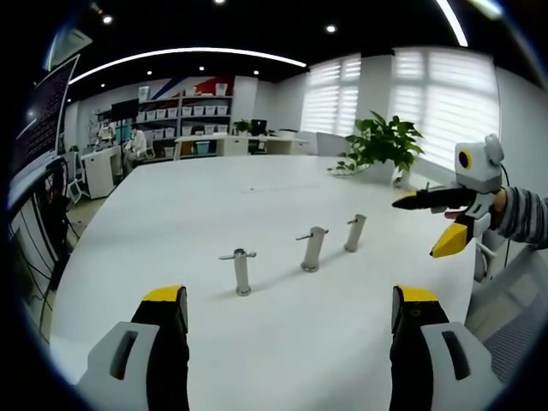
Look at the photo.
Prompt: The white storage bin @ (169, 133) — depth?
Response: Approx. 3.69 meters

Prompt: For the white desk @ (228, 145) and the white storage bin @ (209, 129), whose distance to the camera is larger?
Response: The white storage bin

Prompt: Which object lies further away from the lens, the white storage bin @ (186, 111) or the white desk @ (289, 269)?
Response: The white storage bin

